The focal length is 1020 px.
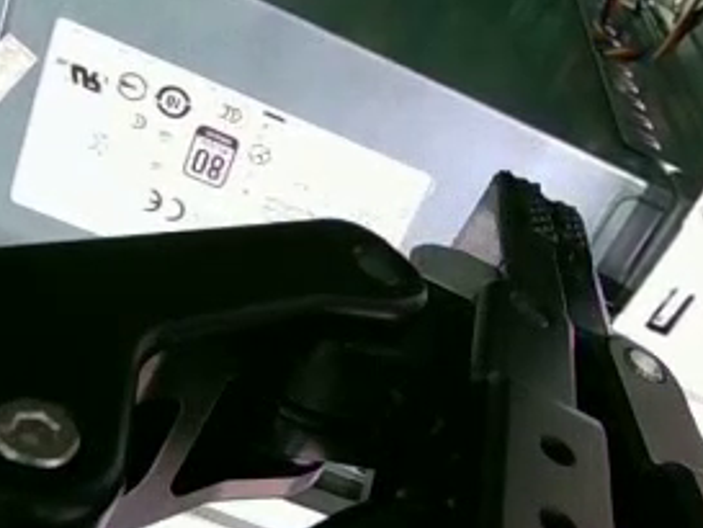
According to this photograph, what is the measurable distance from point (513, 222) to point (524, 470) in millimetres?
63

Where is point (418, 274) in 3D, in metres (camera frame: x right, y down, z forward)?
(0.008, 0.001, 0.116)

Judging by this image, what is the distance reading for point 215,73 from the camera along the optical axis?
0.660ft

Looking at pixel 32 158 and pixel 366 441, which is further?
pixel 32 158

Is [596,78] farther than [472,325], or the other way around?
[596,78]

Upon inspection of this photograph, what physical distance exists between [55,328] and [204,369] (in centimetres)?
1.7

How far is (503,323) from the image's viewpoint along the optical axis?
4.45 inches

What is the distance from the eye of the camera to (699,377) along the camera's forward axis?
0.414 metres

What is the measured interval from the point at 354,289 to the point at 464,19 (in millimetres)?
148

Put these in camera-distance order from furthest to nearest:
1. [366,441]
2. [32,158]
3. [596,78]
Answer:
[596,78], [32,158], [366,441]

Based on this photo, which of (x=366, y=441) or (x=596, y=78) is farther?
(x=596, y=78)

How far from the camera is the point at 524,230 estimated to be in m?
0.142

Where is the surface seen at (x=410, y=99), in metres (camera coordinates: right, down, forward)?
(0.012, -0.032, 0.199)

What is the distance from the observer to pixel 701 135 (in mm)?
238

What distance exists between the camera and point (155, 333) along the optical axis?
0.300 feet

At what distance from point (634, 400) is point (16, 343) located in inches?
2.55

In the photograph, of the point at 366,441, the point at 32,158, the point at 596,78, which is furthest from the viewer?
the point at 596,78

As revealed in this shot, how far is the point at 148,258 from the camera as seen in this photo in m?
0.100

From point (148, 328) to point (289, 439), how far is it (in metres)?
0.027

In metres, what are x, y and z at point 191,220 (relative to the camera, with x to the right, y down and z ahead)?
(-0.033, -0.009, 0.218)

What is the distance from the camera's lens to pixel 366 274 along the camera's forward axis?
4.39 inches

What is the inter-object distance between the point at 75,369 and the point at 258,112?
12.6cm

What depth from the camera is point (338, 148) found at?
206 millimetres
